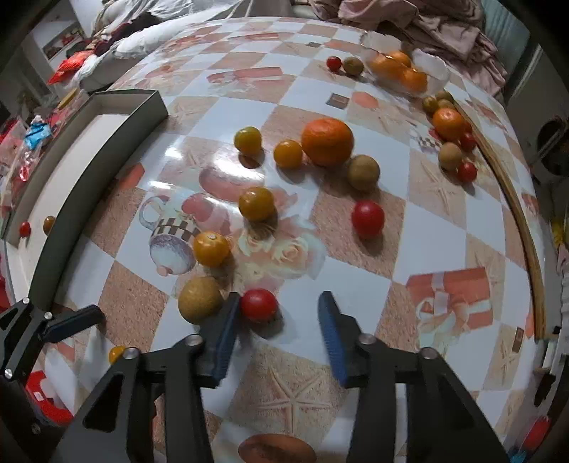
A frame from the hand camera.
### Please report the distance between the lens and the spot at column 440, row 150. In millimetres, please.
146 millimetres.

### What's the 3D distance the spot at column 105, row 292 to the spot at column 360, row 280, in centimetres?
They're about 19.3 centimetres apart.

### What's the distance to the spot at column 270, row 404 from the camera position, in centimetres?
The spot at column 270, row 404 sits about 10.7 centimetres away.

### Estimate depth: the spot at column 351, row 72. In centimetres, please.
It's about 19.2 centimetres away.

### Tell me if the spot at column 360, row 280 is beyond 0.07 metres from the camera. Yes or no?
yes

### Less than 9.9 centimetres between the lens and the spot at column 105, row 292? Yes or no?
no

